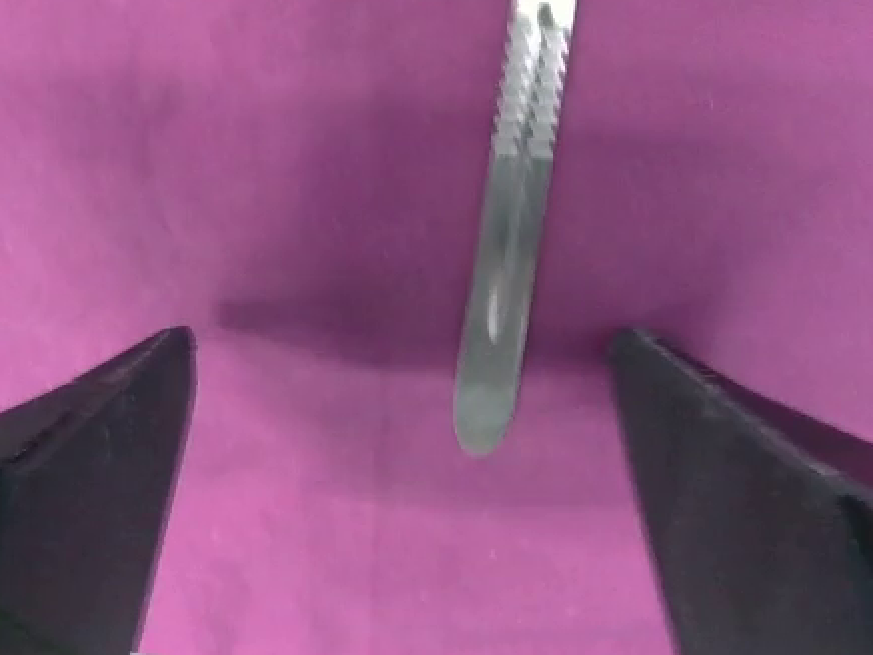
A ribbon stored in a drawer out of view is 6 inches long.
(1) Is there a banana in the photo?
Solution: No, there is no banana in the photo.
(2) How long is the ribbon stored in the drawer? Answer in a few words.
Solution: 6 inches long
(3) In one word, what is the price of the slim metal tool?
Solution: Unknown
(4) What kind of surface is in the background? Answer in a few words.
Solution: A pinkish-purple, cloth-like surface
